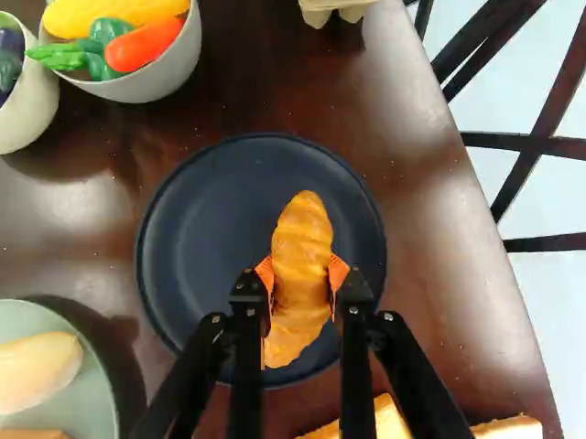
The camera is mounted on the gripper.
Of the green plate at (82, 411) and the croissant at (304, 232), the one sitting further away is the green plate.
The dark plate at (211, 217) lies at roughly 23.7 cm from the camera.
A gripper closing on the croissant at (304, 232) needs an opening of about 3.8 cm.
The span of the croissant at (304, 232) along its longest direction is 13.2 cm.
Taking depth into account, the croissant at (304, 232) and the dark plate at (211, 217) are 12.8 cm apart.
